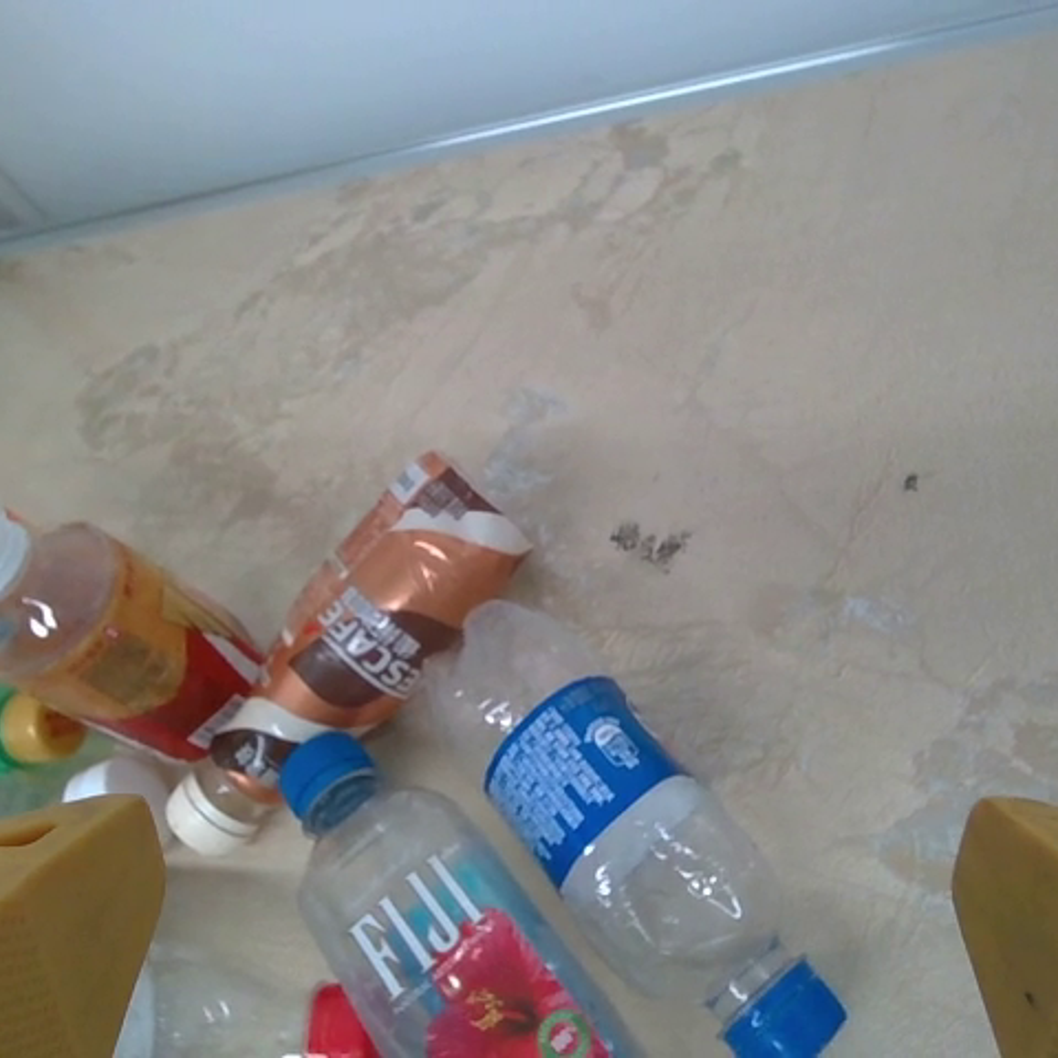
- Ignore everything else; how wide is the blue label at (567, 772) (cm)? A rough figure will do.
- 5 cm
- How far off is the blue-capped bottle at (671, 891) from whoever took this picture?
A) 43 cm B) 12 cm C) 7 cm D) 23 cm
- D) 23 cm
- What is the distance between the blue-capped bottle at (671, 891) and the blue label at (567, 772), measured point to point?
A) 9 cm B) 2 cm C) 4 cm
- C) 4 cm
- Please tell me the depth of the blue label at (567, 772) as seen from the camera.
A) 14 cm B) 25 cm C) 76 cm D) 43 cm
- B) 25 cm
